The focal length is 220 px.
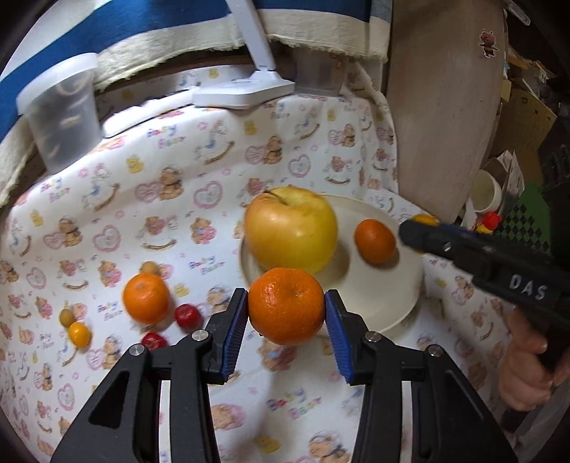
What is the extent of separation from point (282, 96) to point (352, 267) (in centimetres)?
22.7

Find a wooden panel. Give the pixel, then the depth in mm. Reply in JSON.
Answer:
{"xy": [442, 107], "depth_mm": 226}

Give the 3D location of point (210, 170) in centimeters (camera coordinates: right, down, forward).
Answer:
(-8.1, -7.5, 22.4)

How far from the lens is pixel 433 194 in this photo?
0.312m

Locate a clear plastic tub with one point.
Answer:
(61, 110)

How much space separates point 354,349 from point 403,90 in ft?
1.284

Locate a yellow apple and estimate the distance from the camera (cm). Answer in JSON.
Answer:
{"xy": [290, 233], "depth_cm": 17.0}

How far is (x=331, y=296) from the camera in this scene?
4.34 inches

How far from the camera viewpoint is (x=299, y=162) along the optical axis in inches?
11.35

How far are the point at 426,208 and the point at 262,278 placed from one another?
0.355m

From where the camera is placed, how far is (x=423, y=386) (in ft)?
0.172

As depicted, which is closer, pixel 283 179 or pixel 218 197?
pixel 218 197

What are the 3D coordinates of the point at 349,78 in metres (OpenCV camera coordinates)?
(0.120, -0.290, 0.308)

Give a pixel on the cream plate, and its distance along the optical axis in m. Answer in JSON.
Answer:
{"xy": [385, 285], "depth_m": 0.208}

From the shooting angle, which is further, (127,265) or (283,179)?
(283,179)

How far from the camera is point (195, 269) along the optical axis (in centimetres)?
22.6

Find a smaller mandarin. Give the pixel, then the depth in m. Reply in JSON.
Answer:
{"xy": [375, 241], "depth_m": 0.206}

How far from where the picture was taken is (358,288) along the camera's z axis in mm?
206

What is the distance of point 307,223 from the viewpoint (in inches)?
6.74

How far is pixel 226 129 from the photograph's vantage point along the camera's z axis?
208mm

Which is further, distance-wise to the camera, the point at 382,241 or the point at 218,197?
the point at 218,197

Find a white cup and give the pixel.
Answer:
(486,191)

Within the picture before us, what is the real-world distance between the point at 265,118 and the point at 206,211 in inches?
5.07
